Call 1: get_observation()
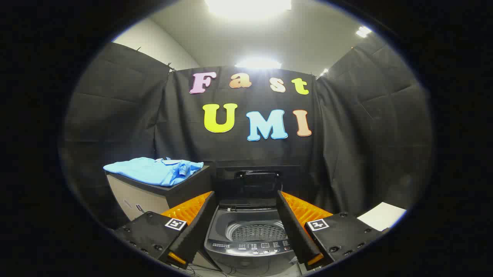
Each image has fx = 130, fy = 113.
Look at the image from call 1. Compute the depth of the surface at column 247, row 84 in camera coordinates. 118.9 centimetres
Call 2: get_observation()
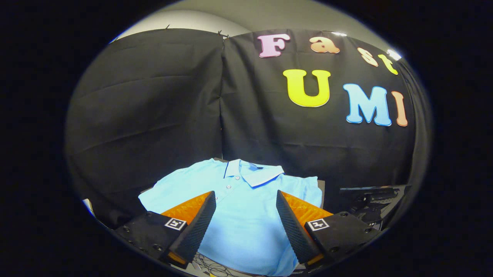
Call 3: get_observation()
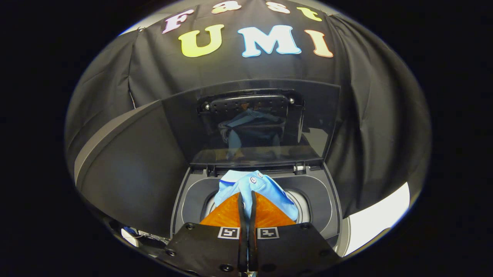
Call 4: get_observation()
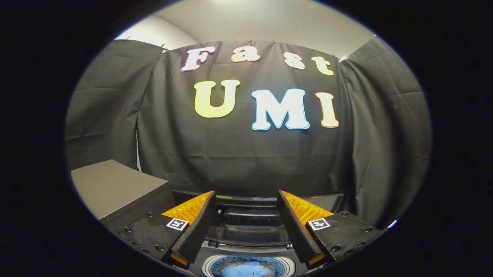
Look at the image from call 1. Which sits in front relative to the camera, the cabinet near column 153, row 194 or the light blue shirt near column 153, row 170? the cabinet
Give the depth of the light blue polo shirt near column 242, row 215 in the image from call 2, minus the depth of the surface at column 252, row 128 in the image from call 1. -93.5 centimetres
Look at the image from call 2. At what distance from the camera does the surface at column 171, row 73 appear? 54.7 centimetres
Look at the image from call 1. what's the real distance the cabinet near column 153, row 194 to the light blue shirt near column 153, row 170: 10.9 centimetres
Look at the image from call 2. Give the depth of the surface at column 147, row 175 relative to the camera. 56.6 centimetres
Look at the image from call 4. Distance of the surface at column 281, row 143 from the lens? 75.3 centimetres
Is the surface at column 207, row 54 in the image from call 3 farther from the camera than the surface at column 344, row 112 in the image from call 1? no
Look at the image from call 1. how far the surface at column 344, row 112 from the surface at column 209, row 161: 133.3 centimetres
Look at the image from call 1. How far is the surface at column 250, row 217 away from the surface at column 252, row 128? 82.5 centimetres
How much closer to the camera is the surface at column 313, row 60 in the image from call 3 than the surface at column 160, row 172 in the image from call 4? 22.7 centimetres
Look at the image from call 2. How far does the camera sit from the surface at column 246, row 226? 15.1 centimetres
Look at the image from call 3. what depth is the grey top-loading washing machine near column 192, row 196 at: 29.4 centimetres
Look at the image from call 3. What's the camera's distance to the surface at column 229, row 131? 25.8 centimetres
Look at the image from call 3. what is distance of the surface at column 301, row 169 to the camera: 27.7 centimetres
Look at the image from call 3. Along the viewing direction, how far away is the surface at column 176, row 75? 63.0 centimetres
